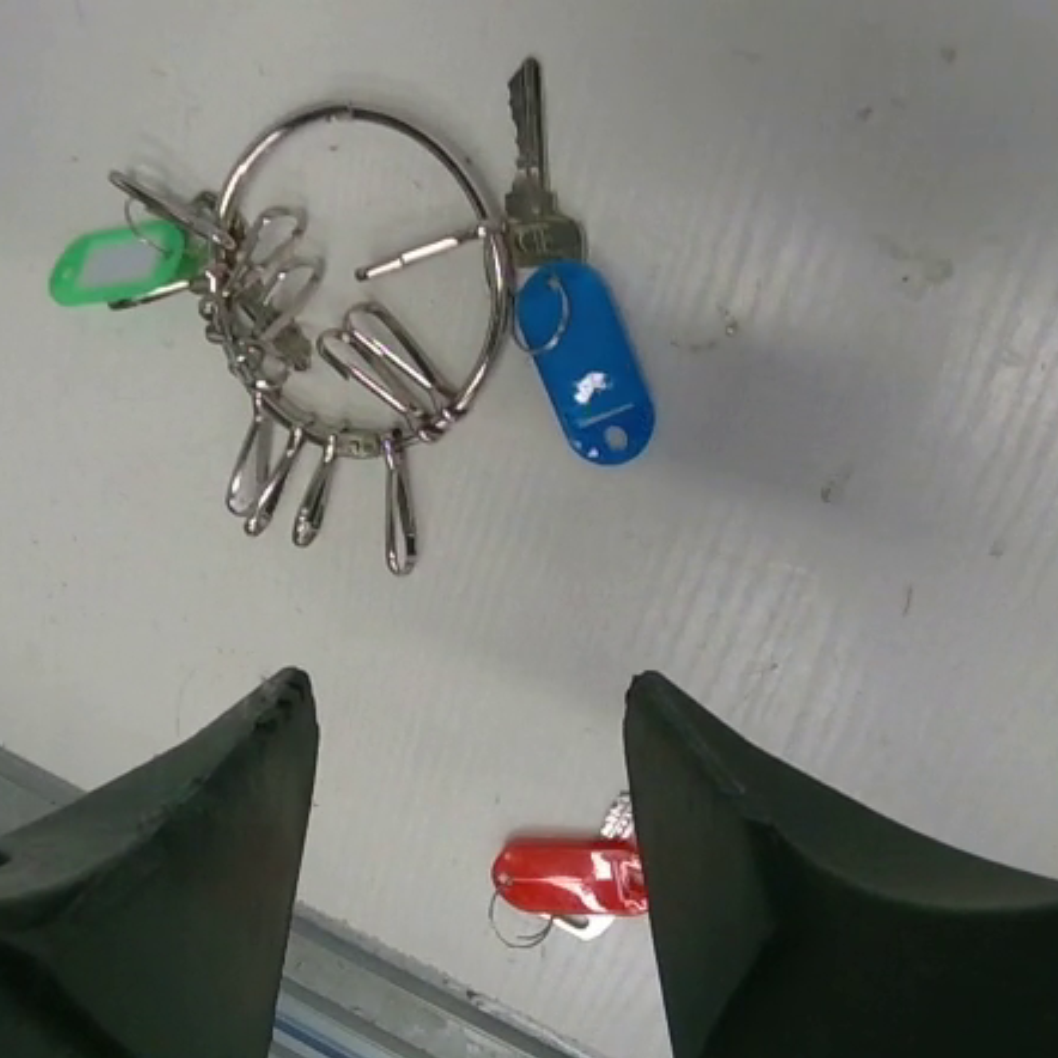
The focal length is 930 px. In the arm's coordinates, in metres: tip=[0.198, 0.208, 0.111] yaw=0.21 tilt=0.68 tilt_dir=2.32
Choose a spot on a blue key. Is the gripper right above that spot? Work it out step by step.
Blue key: at (568, 324)
Going straight down, the gripper lands at: (617, 548)
Error right in the image ≈ -0.012 m
Error up in the image ≈ 0.054 m
Image right, in the arm's axes = (cos(yaw), sin(yaw)) = (cos(0.21), sin(0.21)) = (0.978, 0.208)
Image up, in the arm's axes = (-sin(yaw), cos(yaw)) = (-0.208, 0.978)
Move = error right × image right + error up × image up = -0.012 × (0.978, 0.208) + 0.054 × (-0.208, 0.978) = (-0.023, 0.050) m
Goal = tip + move = (0.198, 0.208) + (-0.023, 0.050) = (0.175, 0.258) m
Length of the move = √((-0.023)² + 0.050²) = 0.055 m
Lined up (within 0.02 m)? 0.055 ≥ 0.02, so no
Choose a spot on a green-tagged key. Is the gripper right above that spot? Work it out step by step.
Green-tagged key: at (111, 264)
Going straight down, the gripper lands at: (617, 548)
Error right in the image ≈ -0.143 m
Error up in the image ≈ 0.066 m
Image right, in the arm's axes = (cos(yaw), sin(yaw)) = (cos(0.21), sin(0.21)) = (0.978, 0.208)
Image up, in the arm's axes = (-sin(yaw), cos(yaw)) = (-0.208, 0.978)
Move = error right × image right + error up × image up = -0.143 × (0.978, 0.208) + 0.066 × (-0.208, 0.978) = (-0.154, 0.035) m
Goal = tip + move = (0.198, 0.208) + (-0.154, 0.035) = (0.044, 0.243) m
Length of the move = √((-0.154)² + 0.035²) = 0.158 m
Lined up (within 0.02 m)? 0.158 ≥ 0.02, so no
